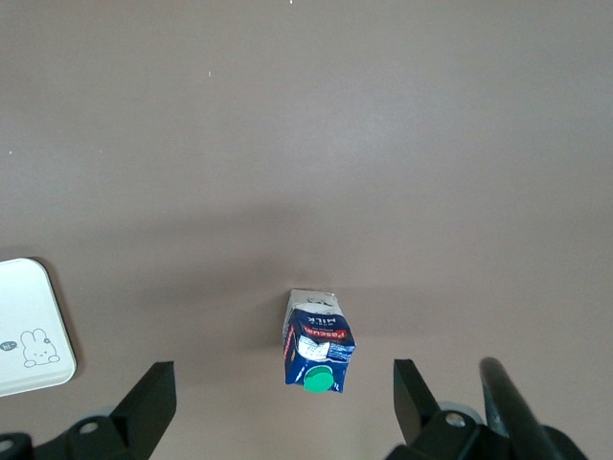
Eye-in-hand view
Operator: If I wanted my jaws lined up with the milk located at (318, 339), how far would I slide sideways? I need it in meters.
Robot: Right by 0.024 m.
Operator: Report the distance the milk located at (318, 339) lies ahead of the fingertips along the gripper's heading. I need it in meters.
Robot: 0.252 m.
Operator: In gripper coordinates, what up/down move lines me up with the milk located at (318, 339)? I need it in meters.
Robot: Down by 0.094 m.
